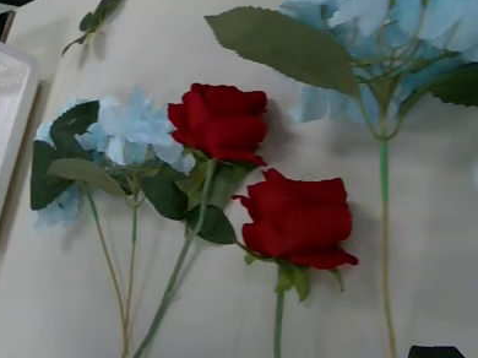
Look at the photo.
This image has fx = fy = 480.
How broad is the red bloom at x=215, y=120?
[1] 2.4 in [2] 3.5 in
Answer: 1
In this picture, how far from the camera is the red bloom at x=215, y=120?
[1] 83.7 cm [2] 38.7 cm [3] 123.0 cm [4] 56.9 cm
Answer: 2
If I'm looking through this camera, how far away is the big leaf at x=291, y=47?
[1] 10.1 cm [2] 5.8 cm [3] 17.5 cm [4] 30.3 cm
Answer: 4
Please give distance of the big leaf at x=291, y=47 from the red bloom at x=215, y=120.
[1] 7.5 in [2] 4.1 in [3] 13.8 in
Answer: 2
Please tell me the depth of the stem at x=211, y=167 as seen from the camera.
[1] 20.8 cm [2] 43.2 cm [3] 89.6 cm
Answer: 2
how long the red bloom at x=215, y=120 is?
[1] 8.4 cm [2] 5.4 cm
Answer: 1
